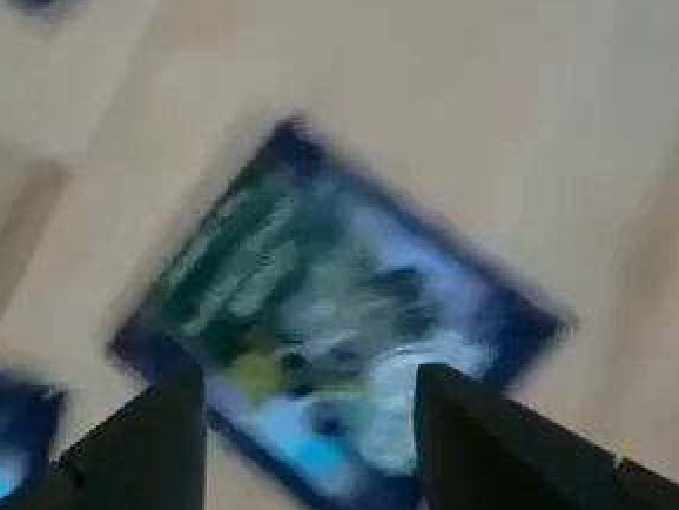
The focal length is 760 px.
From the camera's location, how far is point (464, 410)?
0.295ft

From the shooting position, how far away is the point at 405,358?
0.163m

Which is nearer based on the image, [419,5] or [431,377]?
[431,377]

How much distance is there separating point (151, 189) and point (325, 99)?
44 millimetres

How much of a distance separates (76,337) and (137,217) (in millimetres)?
29

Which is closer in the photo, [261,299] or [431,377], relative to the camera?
[431,377]

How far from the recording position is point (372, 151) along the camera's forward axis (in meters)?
0.171

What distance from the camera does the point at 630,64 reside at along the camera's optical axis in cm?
17.9

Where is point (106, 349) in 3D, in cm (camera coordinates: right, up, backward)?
(-5.0, -2.0, -15.9)

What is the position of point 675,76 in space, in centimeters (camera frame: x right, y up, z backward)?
(7.4, 4.0, -17.9)

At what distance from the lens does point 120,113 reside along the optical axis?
16.8cm

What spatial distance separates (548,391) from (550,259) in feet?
0.092

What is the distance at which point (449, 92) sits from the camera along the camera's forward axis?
0.573ft

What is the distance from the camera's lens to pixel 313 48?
0.571 ft

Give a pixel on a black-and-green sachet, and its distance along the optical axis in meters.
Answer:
(337, 327), 0.163 meters

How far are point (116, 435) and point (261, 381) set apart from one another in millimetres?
83

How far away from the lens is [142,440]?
7.7 centimetres

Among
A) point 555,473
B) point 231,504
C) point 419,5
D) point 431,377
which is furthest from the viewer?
point 419,5
